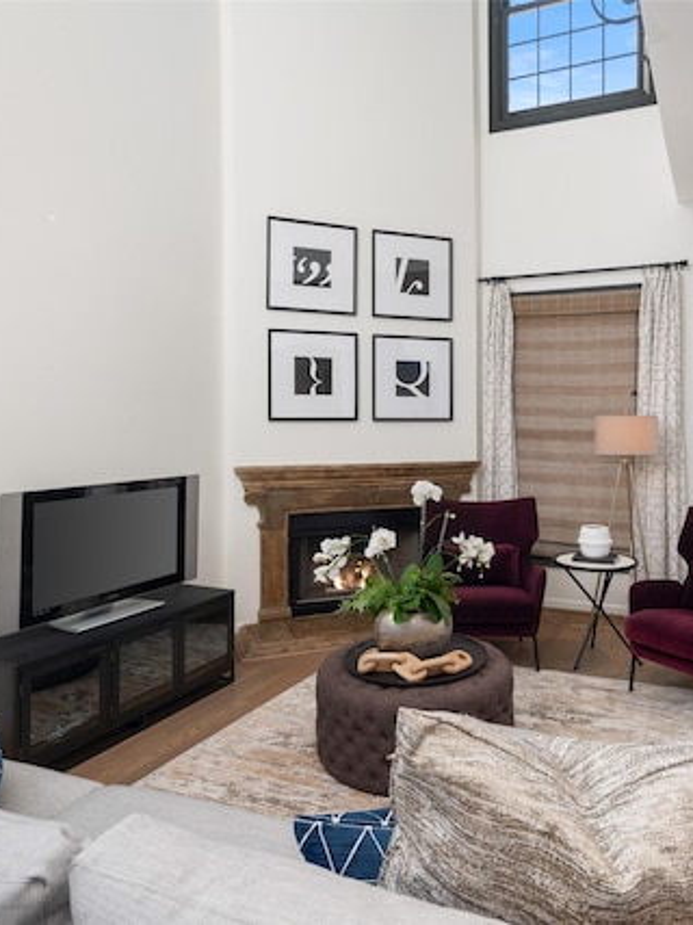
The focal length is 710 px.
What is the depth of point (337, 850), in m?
1.125
